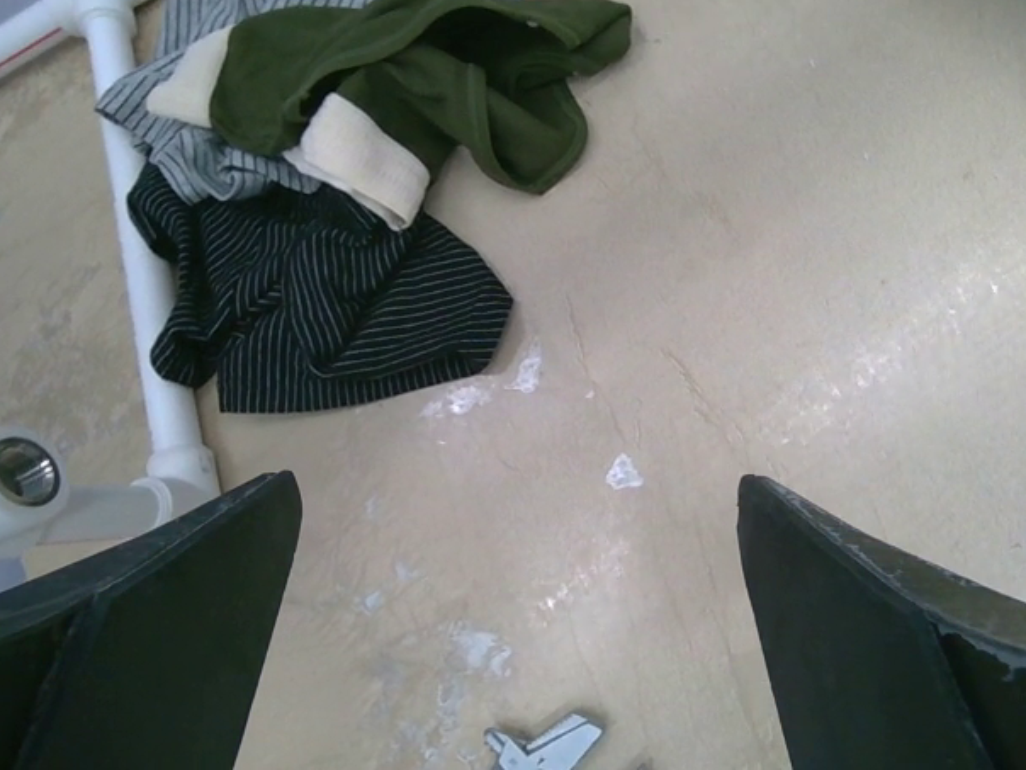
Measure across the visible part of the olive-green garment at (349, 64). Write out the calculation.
Physical span ~ 19.2 cm
Endpoints: (227, 47), (571, 95)
Span in pixels = sqrt((571 - 227)**2 + (95 - 47)**2) = 347 px
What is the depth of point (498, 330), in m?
0.368
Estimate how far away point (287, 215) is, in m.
0.426
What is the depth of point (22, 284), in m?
0.485
